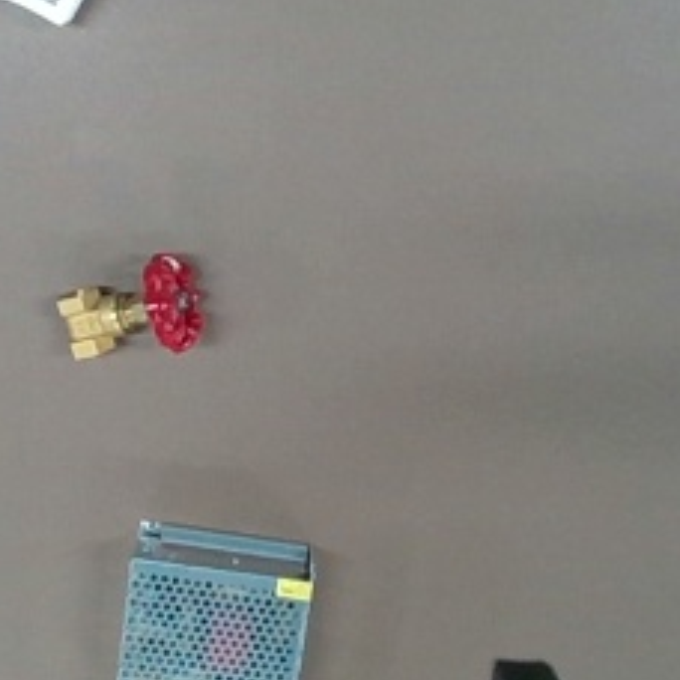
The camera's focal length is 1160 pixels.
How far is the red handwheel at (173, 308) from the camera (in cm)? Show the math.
Physical size ≈ 5.1 cm
Edges: (168, 253), (178, 351)
Size in pixels = √((178 - 168)² + (351 - 253)²) = 99 px
Depth = focal length · physical size / size in pixels = 1160 · 5.1 / 99 = 59.8 cm
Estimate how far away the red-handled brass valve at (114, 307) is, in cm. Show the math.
Physical size ≈ 7.7 cm
Edges: (58, 313), (200, 300)
Size in pixels = √((200 - 58)² + (313 - 300)²) = 143 px
Depth = focal length · physical size / size in pixels = 1160 · 7.7 / 143 = 62.5 cm
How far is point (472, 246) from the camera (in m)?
0.620
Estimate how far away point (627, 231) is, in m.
0.615
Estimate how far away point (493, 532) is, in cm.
64.8
